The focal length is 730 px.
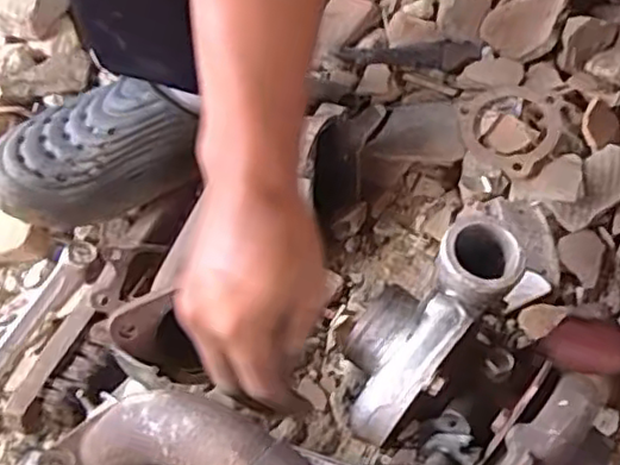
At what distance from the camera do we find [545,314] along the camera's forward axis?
54.4 centimetres

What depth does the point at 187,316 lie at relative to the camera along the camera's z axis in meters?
0.43

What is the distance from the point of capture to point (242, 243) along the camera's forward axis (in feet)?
1.35

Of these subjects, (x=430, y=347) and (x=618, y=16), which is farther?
(x=618, y=16)

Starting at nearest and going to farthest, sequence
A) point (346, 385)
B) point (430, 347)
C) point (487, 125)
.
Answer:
point (430, 347), point (346, 385), point (487, 125)

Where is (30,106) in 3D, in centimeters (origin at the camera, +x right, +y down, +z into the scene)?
(-25.2, -11.2, 69.4)

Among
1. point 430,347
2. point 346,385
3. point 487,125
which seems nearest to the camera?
point 430,347

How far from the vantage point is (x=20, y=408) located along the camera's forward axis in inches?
20.77

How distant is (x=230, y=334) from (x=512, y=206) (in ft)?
0.95

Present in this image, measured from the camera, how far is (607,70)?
2.100ft

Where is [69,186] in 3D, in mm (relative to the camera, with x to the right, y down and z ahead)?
(-182, -33, 579)

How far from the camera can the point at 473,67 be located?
0.66 meters

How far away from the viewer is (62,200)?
0.58 metres

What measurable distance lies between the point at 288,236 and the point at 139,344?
6.11 inches

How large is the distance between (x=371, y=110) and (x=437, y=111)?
2.31 inches

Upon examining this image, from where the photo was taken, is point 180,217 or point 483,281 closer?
point 483,281

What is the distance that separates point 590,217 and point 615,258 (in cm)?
3.9

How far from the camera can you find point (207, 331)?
0.41 meters

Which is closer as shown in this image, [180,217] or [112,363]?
[112,363]

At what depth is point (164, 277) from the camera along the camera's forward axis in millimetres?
542

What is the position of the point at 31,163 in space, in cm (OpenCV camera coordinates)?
(-21.2, -5.1, 58.3)

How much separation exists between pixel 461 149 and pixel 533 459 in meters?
0.31

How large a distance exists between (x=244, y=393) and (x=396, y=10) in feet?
1.47
